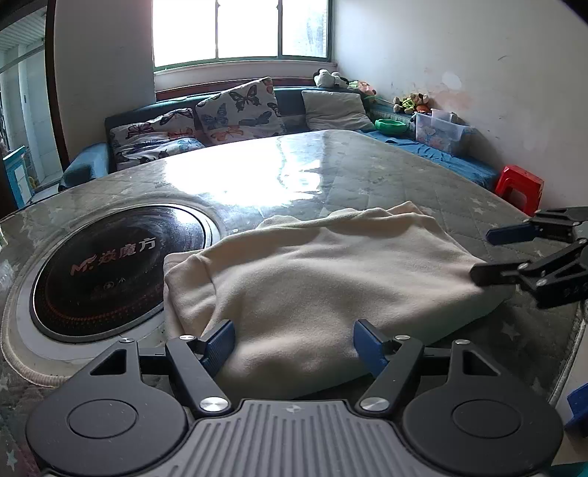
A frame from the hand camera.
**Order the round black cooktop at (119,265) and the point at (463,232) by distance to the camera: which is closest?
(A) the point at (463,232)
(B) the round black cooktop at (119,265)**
B

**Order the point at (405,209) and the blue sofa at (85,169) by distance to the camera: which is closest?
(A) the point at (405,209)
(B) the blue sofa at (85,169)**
A

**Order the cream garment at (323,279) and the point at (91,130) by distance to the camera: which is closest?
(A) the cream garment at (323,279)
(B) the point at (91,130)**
A

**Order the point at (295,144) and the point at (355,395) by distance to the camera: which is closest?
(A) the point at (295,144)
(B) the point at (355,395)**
B

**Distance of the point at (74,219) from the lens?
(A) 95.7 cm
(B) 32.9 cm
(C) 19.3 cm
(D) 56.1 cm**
B

